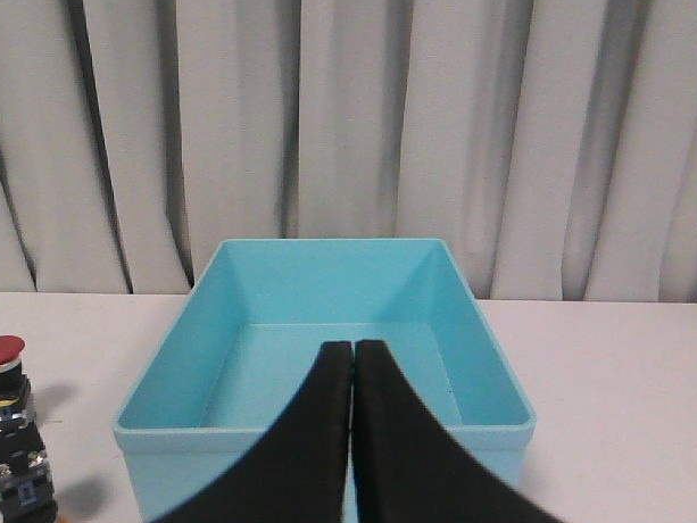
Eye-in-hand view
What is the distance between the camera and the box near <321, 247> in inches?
Estimated at 23.1 in.
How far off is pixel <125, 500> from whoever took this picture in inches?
Maybe 15.6 in.
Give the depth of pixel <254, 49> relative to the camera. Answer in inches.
That's 22.0 in.
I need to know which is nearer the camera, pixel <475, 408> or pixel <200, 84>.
Going with pixel <475, 408>.
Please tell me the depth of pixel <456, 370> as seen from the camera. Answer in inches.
Approximately 19.8 in.
